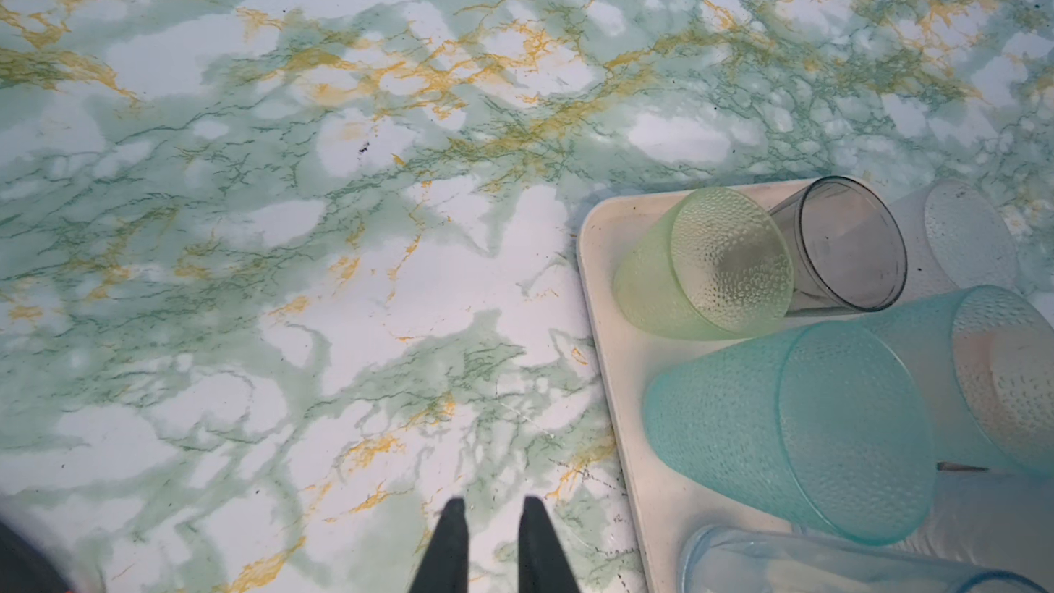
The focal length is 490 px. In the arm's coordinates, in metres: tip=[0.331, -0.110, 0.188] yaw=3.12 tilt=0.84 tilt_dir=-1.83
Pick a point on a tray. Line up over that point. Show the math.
Tray: at (675, 505)
Spot straight below the gripper: (400, 465)
Offset right in the picture ≈ 0.158 m
Offset up in the picture ≈ -0.025 m
Picture right, in the arm's axes = (cos(yaw), sin(yaw)) = (cos(3.12), sin(3.12)) = (-1.000, 0.022)
Picture up, in the arm's axes = (-sin(yaw), cos(yaw)) = (-0.022, -1.000)
Move = offset right · picture right + offset up · picture up = 0.158 · (-1.000, 0.022) + (-0.025) · (-0.022, -1.000) = (-0.157, 0.028) m
Goal = tip + move = (0.331, -0.110) + (-0.157, 0.028) = (0.174, -0.082) m
Distance to move = √((-0.157)² + 0.028²) = 0.159 m
Lined up before moving (within 0.02 m)? 0.159 ≥ 0.02, so no
